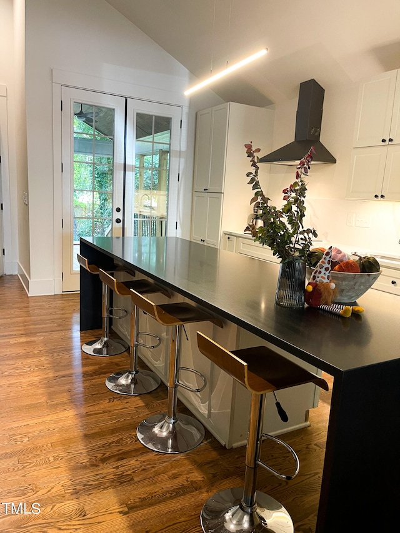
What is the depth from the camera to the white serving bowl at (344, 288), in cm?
162.3
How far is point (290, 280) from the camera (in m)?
1.627
